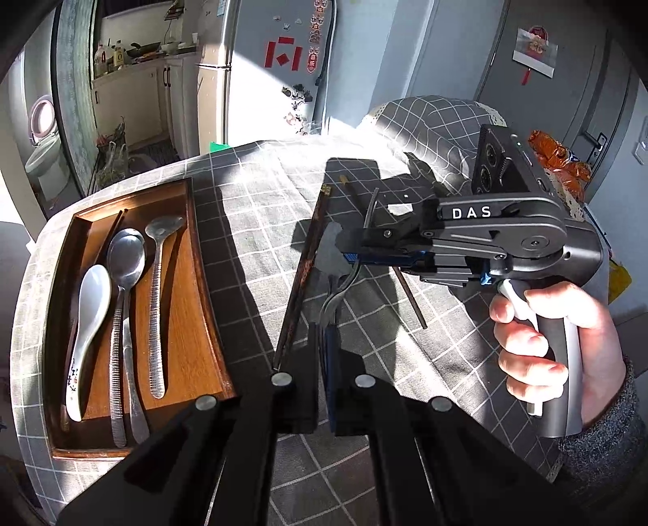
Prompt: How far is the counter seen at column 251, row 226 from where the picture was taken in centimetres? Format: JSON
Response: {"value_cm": 25.5}

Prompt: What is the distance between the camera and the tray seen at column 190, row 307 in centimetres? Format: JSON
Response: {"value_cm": 17.5}

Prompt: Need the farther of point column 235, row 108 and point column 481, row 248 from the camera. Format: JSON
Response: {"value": "point column 235, row 108"}

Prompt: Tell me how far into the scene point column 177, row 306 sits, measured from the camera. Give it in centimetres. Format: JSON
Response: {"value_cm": 17.3}

